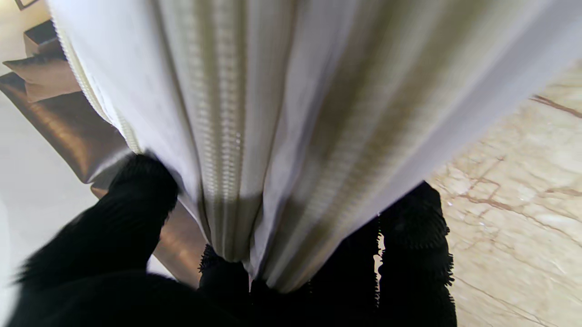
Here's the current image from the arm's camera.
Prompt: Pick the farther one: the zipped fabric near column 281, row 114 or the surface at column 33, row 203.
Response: surface at column 33, row 203

